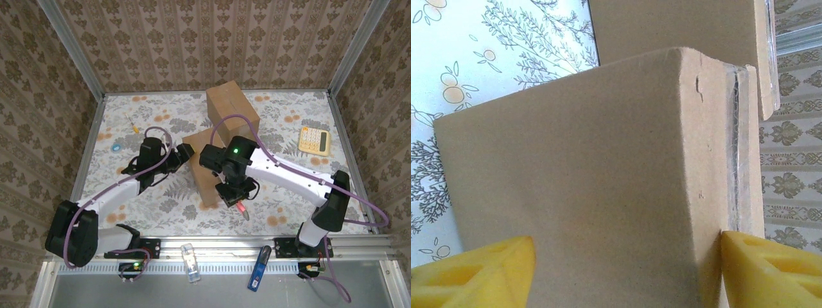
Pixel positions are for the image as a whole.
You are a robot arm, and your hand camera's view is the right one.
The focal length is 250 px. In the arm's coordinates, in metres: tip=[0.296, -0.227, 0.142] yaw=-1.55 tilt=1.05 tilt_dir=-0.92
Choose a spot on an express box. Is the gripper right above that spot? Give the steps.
Express box: at (571, 180)
Spot straight below the gripper: (623, 245)
Gap right in the picture ≈ -0.005 m
Gap up in the picture ≈ 0.024 m
Picture right, in the arm's axes = (cos(yaw), sin(yaw)) = (cos(-1.55), sin(-1.55)) = (0.021, -1.000)
Picture up, in the arm's axes = (-sin(yaw), cos(yaw)) = (1.000, 0.021)
Move = gap right × picture right + gap up × picture up = -0.005 × (0.021, -1.000) + 0.024 × (1.000, 0.021) = (0.024, 0.006) m
Target = tip + move = (0.296, -0.227) + (0.024, 0.006) = (0.320, -0.221) m
Distance to move = √(0.024² + 0.006²) = 0.025 m
Lined up (within 0.02 m)? 0.025 ≥ 0.02, so no
